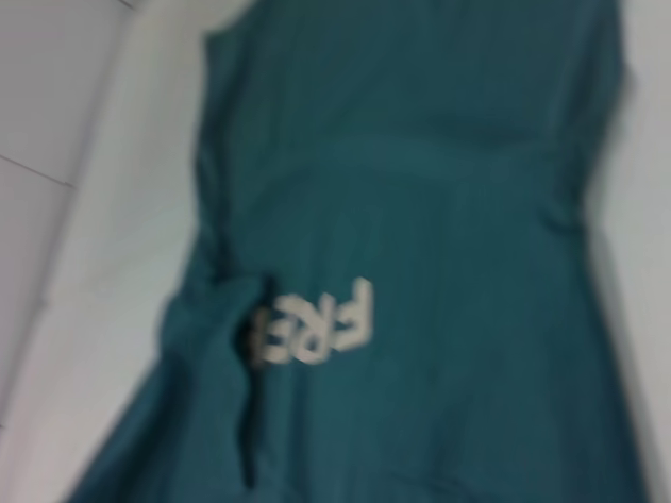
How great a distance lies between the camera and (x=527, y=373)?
1.063 feet

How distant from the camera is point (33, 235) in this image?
1.01m

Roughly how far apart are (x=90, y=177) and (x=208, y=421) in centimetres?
66.4

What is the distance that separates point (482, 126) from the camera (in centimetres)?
42.0

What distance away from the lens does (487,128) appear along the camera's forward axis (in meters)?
0.41

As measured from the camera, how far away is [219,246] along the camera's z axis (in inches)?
24.98

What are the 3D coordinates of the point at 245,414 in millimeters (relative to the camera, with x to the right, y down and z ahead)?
(-69, 125, 496)

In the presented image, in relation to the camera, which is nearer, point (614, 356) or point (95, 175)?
point (614, 356)

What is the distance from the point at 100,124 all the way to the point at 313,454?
34.85 inches

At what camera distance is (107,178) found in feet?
3.26

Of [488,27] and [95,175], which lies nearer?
[488,27]

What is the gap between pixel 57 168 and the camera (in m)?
1.06

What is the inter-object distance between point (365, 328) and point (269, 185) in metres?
0.23

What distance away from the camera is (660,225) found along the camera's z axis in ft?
1.01

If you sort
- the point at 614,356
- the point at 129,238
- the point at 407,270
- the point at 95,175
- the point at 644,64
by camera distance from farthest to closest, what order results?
the point at 95,175
the point at 129,238
the point at 407,270
the point at 644,64
the point at 614,356

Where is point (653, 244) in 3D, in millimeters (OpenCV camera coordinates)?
(151, -4, 307)

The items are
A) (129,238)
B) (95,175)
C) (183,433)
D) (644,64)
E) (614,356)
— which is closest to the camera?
(614,356)

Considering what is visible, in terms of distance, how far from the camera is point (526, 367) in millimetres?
326

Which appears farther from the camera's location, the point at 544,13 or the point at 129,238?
the point at 129,238

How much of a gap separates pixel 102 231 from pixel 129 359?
0.28 meters

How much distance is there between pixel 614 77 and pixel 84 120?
3.155 feet

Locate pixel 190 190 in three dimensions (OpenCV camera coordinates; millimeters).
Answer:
(-167, -70, 748)

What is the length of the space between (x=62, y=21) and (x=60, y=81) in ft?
0.36
